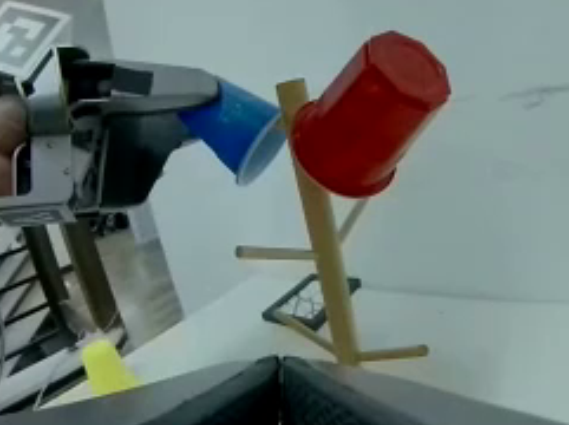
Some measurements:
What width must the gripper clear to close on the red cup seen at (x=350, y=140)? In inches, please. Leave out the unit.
2.0

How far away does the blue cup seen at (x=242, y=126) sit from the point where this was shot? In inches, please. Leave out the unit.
9.9

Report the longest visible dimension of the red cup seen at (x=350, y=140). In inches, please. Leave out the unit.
3.7

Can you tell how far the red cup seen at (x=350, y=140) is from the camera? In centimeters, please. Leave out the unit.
18.3

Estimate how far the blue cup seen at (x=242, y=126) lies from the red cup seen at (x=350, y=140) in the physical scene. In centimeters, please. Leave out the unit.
9.7

